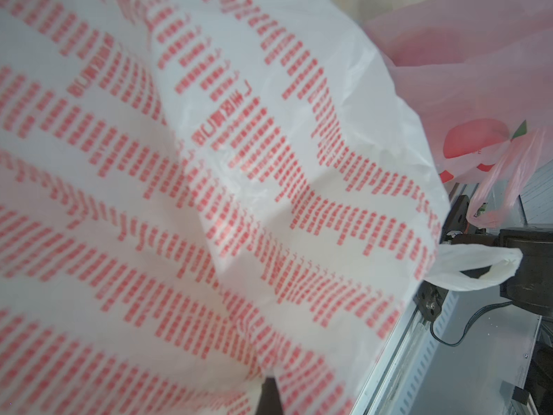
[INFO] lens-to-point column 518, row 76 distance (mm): 187
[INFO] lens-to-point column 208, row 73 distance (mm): 62
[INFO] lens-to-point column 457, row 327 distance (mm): 384
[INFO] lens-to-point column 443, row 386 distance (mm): 359
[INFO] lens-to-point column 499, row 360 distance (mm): 476
